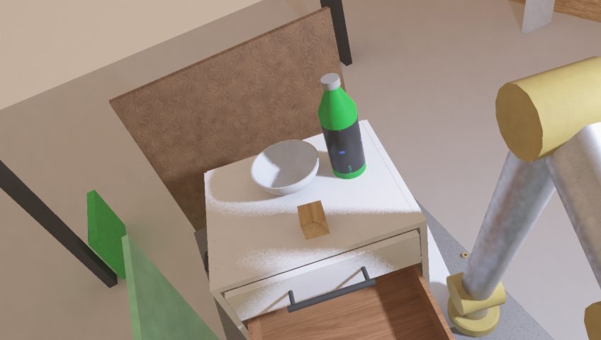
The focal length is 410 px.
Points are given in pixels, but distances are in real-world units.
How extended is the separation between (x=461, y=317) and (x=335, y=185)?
1.403 ft

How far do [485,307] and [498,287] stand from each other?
0.169 feet

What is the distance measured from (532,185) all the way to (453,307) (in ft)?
1.756

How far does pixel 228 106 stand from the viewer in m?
1.203

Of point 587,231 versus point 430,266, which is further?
point 430,266

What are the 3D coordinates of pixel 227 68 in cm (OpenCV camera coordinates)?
(-20.3, -28.4, 113.5)

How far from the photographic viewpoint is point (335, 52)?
1.246 meters

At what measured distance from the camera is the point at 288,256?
0.660 metres

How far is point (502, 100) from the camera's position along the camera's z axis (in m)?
0.411

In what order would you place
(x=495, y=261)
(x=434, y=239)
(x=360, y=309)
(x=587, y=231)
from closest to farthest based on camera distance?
(x=587, y=231)
(x=495, y=261)
(x=360, y=309)
(x=434, y=239)

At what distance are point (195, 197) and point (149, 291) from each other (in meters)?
0.327

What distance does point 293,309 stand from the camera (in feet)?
2.125

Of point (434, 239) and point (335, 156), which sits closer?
point (335, 156)

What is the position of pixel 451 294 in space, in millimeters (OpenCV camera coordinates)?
(321, 265, 868)

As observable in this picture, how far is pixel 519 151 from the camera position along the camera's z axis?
1.340ft

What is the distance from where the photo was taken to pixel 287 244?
678 millimetres

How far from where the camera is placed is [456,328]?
0.893 m
